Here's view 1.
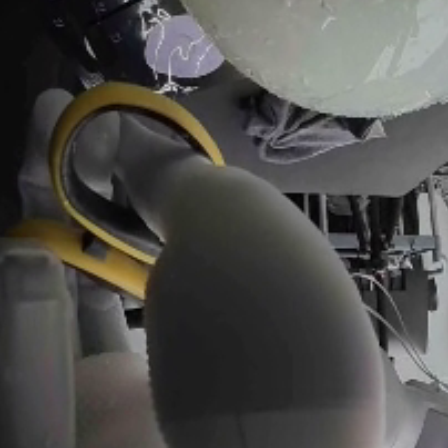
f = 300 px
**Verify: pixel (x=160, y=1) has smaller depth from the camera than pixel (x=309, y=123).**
Yep

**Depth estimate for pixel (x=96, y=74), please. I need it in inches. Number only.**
11.5

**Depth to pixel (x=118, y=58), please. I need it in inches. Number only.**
10.9

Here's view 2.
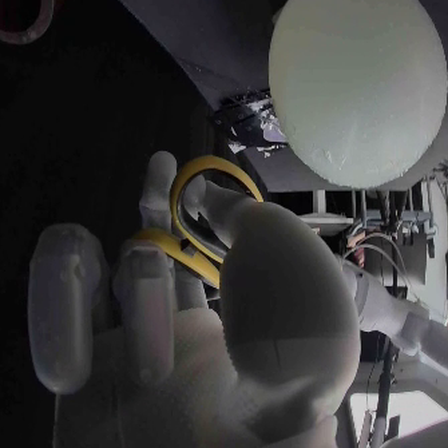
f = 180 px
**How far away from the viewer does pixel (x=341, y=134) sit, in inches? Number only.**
4.1

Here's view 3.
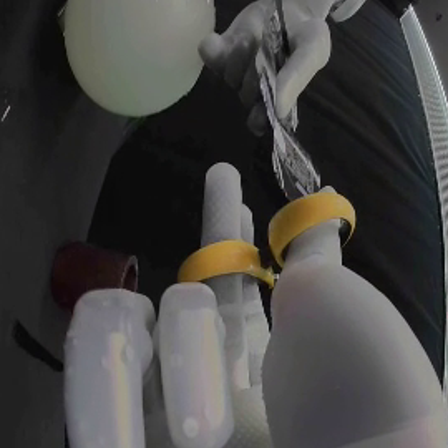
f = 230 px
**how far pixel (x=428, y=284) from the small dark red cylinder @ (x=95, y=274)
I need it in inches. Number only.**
58.6

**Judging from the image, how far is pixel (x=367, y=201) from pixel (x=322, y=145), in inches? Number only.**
12.1

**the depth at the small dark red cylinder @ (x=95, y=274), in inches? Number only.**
11.2

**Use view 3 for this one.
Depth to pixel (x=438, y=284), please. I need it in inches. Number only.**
35.8

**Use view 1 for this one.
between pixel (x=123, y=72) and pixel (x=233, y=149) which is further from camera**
pixel (x=233, y=149)

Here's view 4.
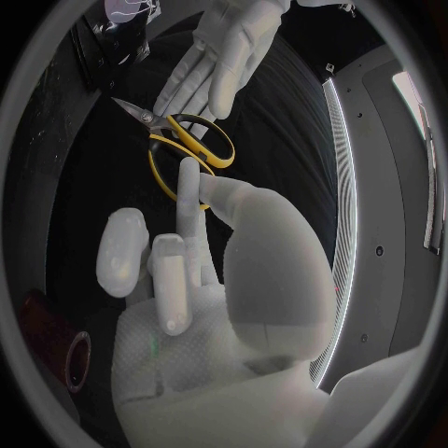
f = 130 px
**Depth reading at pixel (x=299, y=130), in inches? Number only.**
29.9

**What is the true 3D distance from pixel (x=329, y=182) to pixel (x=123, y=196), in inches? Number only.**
62.8

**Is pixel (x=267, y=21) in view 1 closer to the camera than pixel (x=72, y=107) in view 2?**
Yep

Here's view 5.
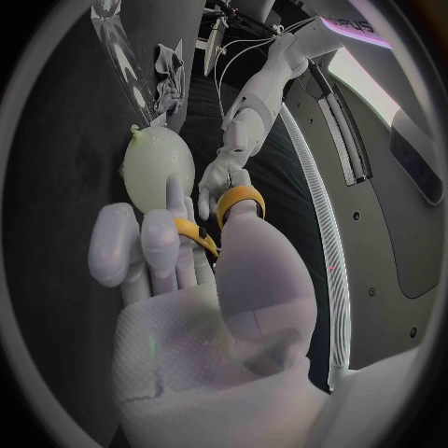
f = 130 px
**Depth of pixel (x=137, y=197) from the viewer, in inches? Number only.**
8.2

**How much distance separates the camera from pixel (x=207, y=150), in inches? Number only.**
40.8

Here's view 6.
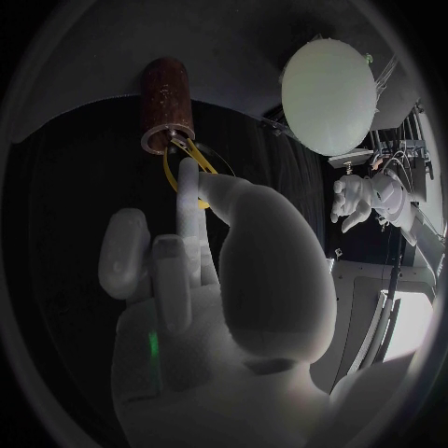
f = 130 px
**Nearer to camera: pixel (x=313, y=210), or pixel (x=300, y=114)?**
pixel (x=300, y=114)

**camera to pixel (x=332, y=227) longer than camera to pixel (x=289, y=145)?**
Yep

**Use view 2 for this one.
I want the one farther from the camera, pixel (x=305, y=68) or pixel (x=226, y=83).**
pixel (x=226, y=83)

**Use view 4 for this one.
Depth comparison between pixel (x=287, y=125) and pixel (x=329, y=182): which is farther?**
pixel (x=329, y=182)

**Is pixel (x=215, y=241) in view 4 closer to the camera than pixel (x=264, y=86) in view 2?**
Nope

